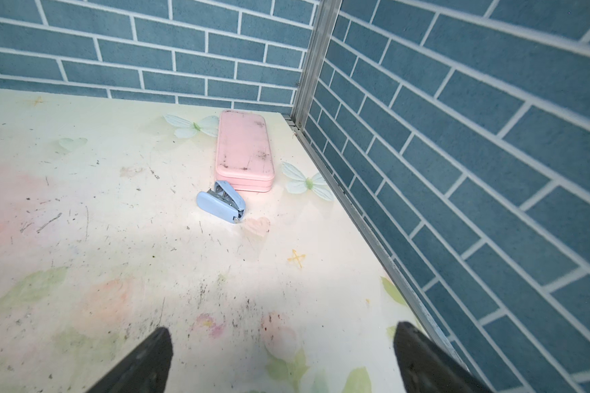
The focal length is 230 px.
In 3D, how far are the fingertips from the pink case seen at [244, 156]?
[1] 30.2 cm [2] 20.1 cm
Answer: [1]
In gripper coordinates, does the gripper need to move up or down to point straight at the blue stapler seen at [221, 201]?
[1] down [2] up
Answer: [1]
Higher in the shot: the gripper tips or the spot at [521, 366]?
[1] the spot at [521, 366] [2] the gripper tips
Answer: [2]
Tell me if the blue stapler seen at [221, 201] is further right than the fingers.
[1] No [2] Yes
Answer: [1]
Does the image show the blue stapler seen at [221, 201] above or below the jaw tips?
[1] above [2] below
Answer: [1]
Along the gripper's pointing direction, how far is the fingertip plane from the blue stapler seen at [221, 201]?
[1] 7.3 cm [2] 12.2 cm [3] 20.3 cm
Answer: [3]
